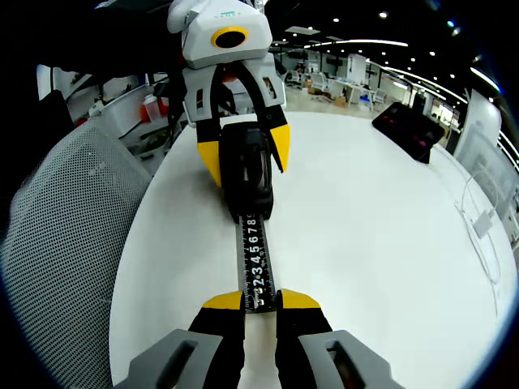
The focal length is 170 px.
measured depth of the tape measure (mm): 123
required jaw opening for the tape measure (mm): 26
